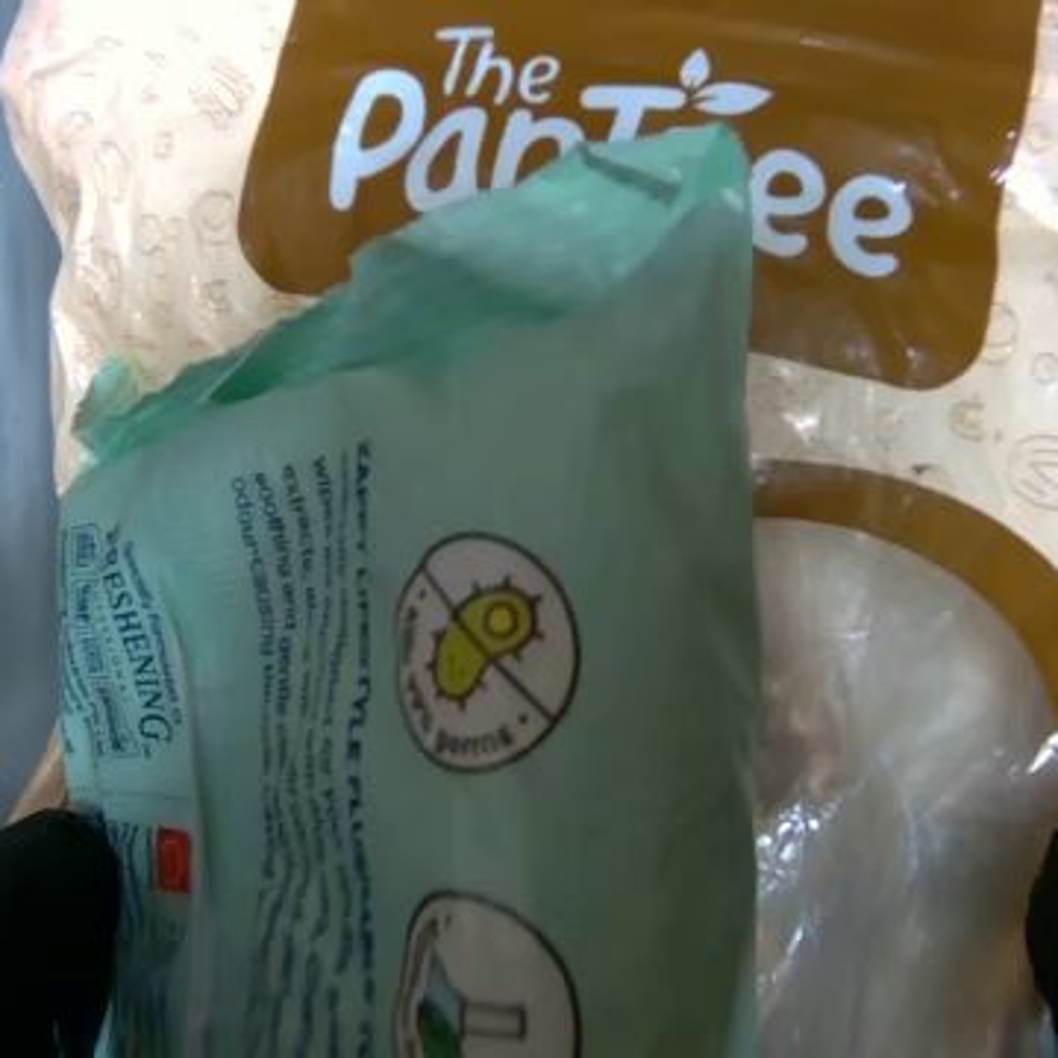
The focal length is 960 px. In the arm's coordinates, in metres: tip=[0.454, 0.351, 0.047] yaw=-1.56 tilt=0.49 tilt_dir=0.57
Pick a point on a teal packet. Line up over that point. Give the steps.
Teal packet: pixel (409, 621)
Where the gripper would land: (558, 868)
Error right in the image ≈ -0.006 m
Error up in the image ≈ 0.027 m
Image right, in the arm's axes = (cos(yaw), sin(yaw)) = (cos(-1.56), sin(-1.56)) = (0.011, -1.000)
Image up, in the arm's axes = (-sin(yaw), cos(yaw)) = (1.000, 0.011)
Move = error right · image right + error up · image up = -0.006 · (0.011, -1.000) + 0.027 · (1.000, 0.011) = (0.027, 0.006) m
Target = tip + move = (0.454, 0.351) + (0.027, 0.006) = (0.481, 0.357) m
Distance to move = √(0.027² + 0.006²) = 0.028 m
Lined up to begin with (within 0.02 m)? 0.028 ≥ 0.02, so no
